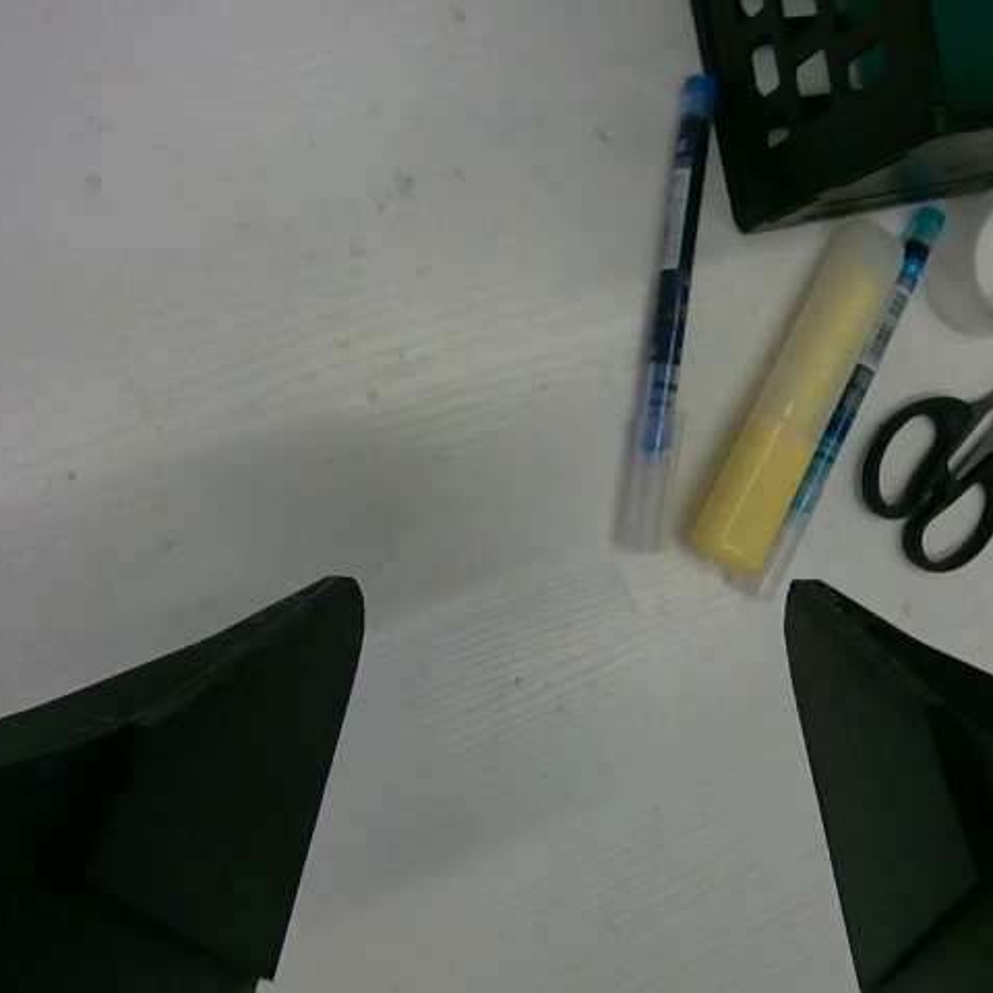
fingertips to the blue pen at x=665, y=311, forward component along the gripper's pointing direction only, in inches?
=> 4 in.
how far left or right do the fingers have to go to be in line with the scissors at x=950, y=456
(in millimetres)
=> Right: 123 mm.
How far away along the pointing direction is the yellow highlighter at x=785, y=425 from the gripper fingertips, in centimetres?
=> 9 cm.
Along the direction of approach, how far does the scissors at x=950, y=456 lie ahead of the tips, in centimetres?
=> 10 cm.
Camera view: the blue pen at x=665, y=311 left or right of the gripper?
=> Right.
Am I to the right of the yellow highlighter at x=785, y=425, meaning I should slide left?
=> No.
